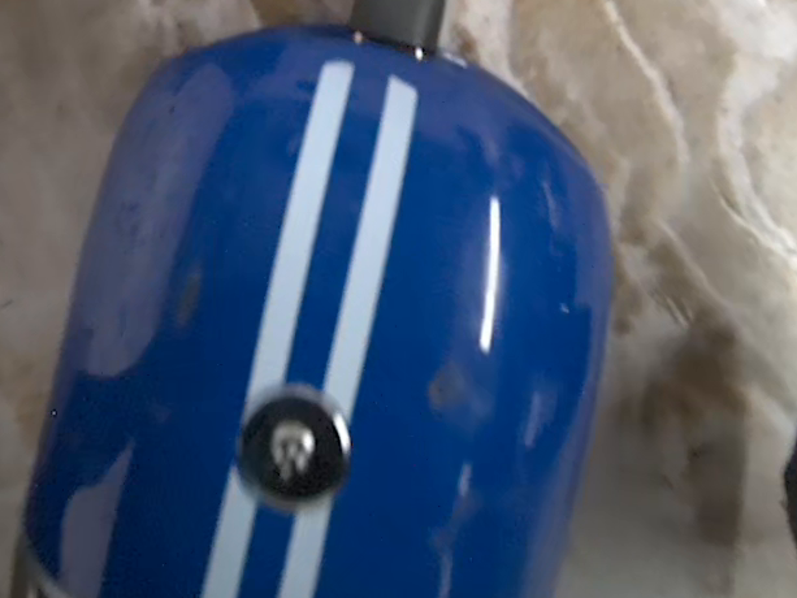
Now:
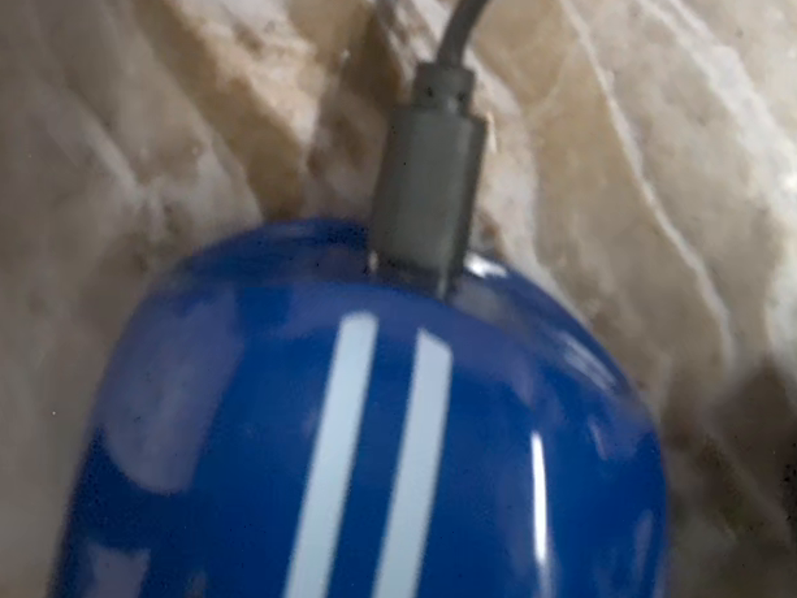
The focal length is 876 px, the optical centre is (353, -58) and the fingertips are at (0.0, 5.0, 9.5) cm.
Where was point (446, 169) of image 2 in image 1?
out of view
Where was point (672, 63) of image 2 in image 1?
out of view
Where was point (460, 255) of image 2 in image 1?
[434, 35]
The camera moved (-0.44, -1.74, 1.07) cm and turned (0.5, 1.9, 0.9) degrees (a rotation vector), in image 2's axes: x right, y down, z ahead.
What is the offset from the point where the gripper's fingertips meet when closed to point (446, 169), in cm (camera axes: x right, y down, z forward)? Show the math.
Match in image 1: out of view, so can't triangulate
Estimated depth ~ 8.0 cm
Right of the camera ~ 0.8 cm
Down from the camera ~ 1.9 cm
Offset = (right, down, depth) - fingertips = (0.8, 1.9, 8.0) - (0.0, 5.0, 9.5) = (0.8, -3.1, -1.5) cm
Between the fingers? no
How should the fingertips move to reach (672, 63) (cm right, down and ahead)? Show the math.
Match in image 1: out of view, so can't triangulate
Estimated depth ~ 9.6 cm
Right of the camera = (x - centre x) * depth / focal length = (672 - 353) * 9.6 / 876 = 3.5 cm
Down from the camera = (y - centre y) * depth / focal length = (63 - (-58)) * 9.6 / 876 = 1.3 cm
Offset = (right, down, depth) - fingertips = (3.5, 1.3, 9.6) - (0.0, 5.0, 9.5) = (3.5, -3.7, 0.1) cm
Between the fingers? no
